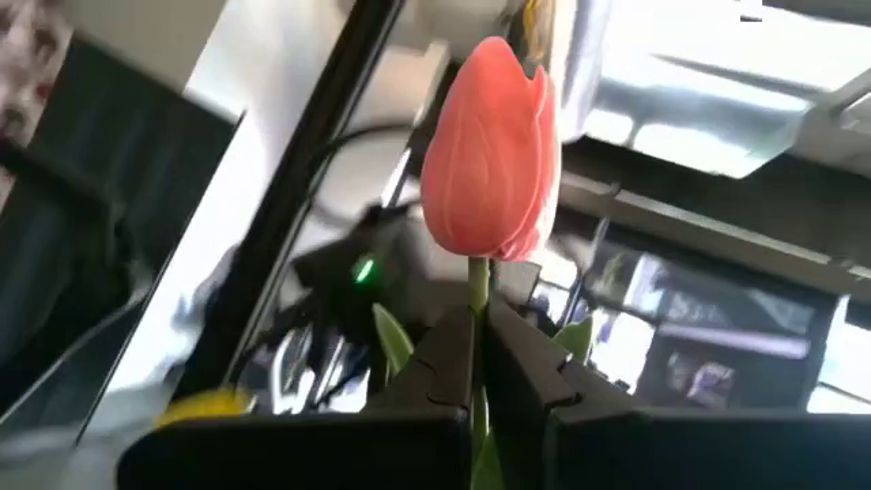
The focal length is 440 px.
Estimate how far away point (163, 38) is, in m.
2.354
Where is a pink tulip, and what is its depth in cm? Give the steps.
Location: (491, 164)
Endpoints: (433, 140), (559, 157)
Span in pixels = √((559 − 433)² + (157 − 140)²) = 127 px
Real span ≈ 2.7 cm
Distance = focal length × real span / span in pixels = 440 × 2.7 / 127 = 9.4 cm
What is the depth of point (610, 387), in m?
0.065
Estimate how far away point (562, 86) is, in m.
1.860
